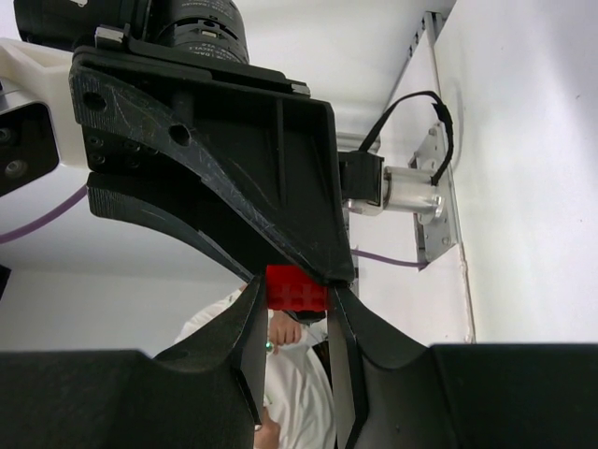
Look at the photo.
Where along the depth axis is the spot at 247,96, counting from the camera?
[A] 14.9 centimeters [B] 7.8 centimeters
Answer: [A] 14.9 centimeters
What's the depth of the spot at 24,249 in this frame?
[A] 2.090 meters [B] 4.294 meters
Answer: [A] 2.090 meters
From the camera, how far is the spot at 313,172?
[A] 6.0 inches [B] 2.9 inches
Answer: [A] 6.0 inches
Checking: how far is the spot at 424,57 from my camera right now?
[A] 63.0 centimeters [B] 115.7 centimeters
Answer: [A] 63.0 centimeters
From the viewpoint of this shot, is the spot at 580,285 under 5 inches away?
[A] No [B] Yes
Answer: [A] No
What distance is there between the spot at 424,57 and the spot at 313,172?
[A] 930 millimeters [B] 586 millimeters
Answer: [B] 586 millimeters
